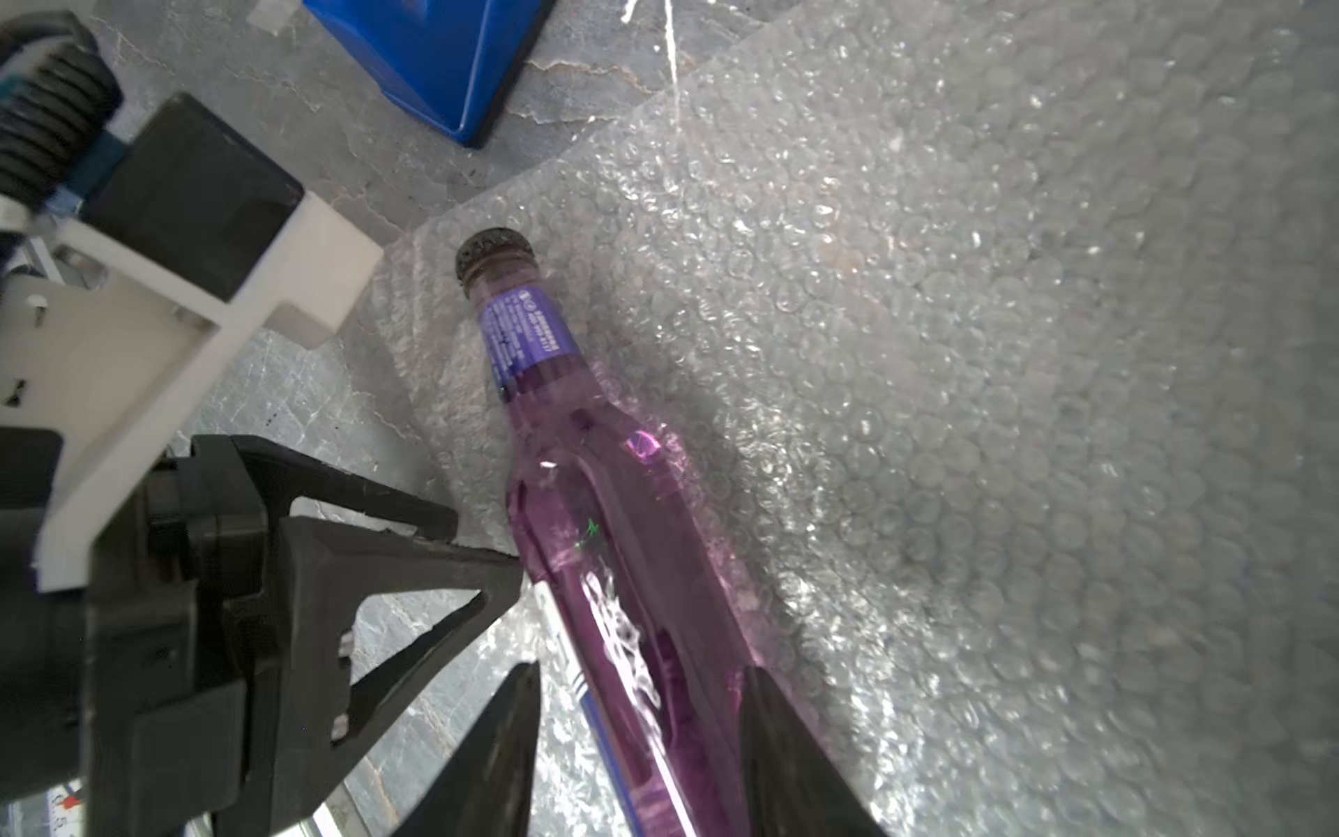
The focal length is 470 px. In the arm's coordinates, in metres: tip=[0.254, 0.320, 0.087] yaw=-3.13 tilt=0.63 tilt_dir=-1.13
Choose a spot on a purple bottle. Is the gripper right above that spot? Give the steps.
Purple bottle: at (611, 547)
Going straight down, the gripper lands at: (685, 635)
Gap right in the picture ≈ -0.021 m
Gap up in the picture ≈ 0.020 m
Picture right, in the arm's axes = (cos(yaw), sin(yaw)) = (cos(-3.13), sin(-3.13)) = (-1.000, -0.012)
Picture up, in the arm's axes = (-sin(yaw), cos(yaw)) = (0.012, -1.000)
Move = gap right × picture right + gap up × picture up = -0.021 × (-1.000, -0.012) + 0.020 × (0.012, -1.000) = (0.021, -0.020) m
New position = tip + move = (0.254, 0.320) + (0.021, -0.020) = (0.275, 0.300) m
Distance to move = √(0.021² + (-0.020)²) = 0.029 m
Lined up (within 0.02 m)? 0.029 ≥ 0.02, so no
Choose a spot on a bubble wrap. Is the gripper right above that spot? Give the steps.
Bubble wrap: at (946, 263)
Going straight down, the gripper lands at: (685, 635)
Gap right in the picture ≈ 0.076 m
Gap up in the picture ≈ 0.103 m
Picture right, in the arm's axes = (cos(yaw), sin(yaw)) = (cos(-3.13), sin(-3.13)) = (-1.000, -0.012)
Picture up, in the arm's axes = (-sin(yaw), cos(yaw)) = (0.012, -1.000)
Move = gap right × picture right + gap up × picture up = 0.076 × (-1.000, -0.012) + 0.103 × (0.012, -1.000) = (-0.075, -0.104) m
New position = tip + move = (0.254, 0.320) + (-0.075, -0.104) = (0.179, 0.216) m
Distance to move = √((-0.075)² + (-0.104)²) = 0.128 m
Lined up (within 0.02 m)? 0.128 ≥ 0.02, so no
